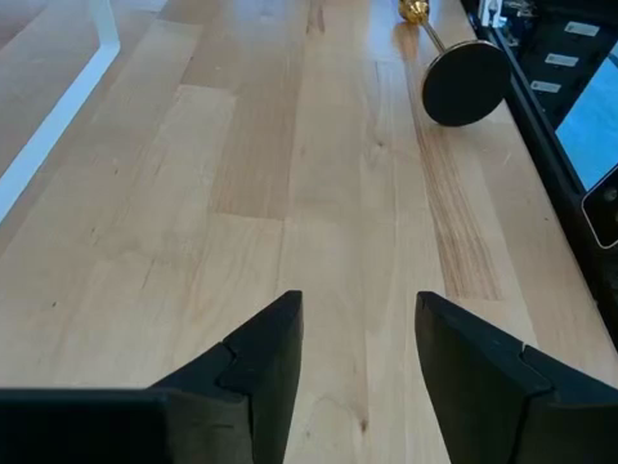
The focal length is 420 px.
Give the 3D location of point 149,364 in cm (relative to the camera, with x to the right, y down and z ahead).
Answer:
(-7.2, 6.0, 18.9)

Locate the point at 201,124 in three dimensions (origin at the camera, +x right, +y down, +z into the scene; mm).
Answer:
(-77, -77, 302)

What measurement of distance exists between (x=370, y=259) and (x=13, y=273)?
0.611 feet

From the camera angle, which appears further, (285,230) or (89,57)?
(89,57)

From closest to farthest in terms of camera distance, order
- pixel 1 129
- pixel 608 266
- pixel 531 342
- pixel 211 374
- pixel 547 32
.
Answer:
pixel 211 374 → pixel 531 342 → pixel 608 266 → pixel 1 129 → pixel 547 32

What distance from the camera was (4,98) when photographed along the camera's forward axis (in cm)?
29.5

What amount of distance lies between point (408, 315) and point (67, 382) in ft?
0.539

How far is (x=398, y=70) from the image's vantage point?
0.389m

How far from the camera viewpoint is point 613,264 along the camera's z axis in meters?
0.249

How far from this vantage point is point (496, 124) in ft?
1.158

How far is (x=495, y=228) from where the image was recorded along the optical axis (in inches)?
10.72

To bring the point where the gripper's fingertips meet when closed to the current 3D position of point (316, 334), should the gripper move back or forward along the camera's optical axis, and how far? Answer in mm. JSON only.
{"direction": "forward", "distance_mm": 99}

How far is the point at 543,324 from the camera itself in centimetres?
22.9

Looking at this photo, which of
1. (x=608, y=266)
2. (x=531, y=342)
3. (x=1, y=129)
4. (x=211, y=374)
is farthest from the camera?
(x=1, y=129)

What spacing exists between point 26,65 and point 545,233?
400mm

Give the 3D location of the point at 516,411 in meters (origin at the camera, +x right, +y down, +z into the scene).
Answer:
(0.030, 0.026, 0.060)

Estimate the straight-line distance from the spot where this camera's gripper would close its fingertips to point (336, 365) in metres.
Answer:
0.100

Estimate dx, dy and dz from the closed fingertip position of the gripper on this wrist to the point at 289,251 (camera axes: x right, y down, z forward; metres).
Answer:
(-0.024, -0.009, 0.130)

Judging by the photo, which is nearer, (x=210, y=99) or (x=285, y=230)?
(x=285, y=230)

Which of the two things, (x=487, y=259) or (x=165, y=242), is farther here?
(x=487, y=259)

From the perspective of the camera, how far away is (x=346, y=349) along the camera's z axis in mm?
205

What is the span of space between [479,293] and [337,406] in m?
0.108

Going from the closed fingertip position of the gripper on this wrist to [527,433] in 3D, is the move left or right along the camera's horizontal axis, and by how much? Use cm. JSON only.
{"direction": "right", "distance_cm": 1.8}

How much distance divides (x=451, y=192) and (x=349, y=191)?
0.074 metres

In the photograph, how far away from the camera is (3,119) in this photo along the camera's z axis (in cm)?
28.2

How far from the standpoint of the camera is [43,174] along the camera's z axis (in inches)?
9.99

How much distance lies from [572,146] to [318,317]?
2.052 m
